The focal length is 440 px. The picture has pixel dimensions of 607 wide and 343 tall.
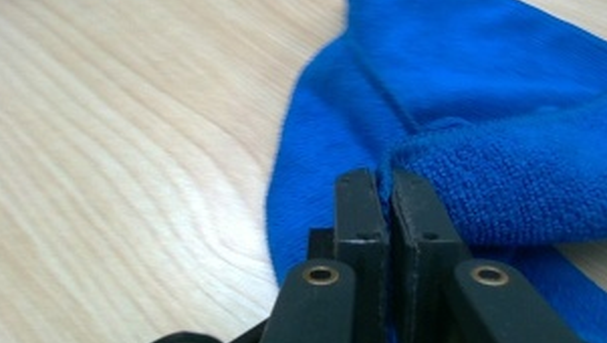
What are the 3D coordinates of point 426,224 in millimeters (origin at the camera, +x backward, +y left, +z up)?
(-78, -23, -10)

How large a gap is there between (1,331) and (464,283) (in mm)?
158

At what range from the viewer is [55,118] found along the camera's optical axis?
216 millimetres

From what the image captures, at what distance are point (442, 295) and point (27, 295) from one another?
152 millimetres

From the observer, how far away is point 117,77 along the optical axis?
0.230 meters

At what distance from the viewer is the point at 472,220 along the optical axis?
116 millimetres

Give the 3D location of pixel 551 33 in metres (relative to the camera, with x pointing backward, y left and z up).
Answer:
(-0.201, -0.119, 0.066)

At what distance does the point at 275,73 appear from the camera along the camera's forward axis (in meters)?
0.221

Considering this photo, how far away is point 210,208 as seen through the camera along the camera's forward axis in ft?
0.577

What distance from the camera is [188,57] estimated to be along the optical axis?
235 millimetres

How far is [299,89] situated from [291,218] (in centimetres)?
7.0

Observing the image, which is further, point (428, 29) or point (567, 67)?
point (428, 29)

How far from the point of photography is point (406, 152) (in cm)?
12.5

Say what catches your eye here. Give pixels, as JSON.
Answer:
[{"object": "cloth", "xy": [476, 118]}]

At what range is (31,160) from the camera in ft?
0.657

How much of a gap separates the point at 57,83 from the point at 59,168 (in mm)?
59

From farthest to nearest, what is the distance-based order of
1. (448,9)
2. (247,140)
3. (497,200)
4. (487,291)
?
1. (448,9)
2. (247,140)
3. (497,200)
4. (487,291)
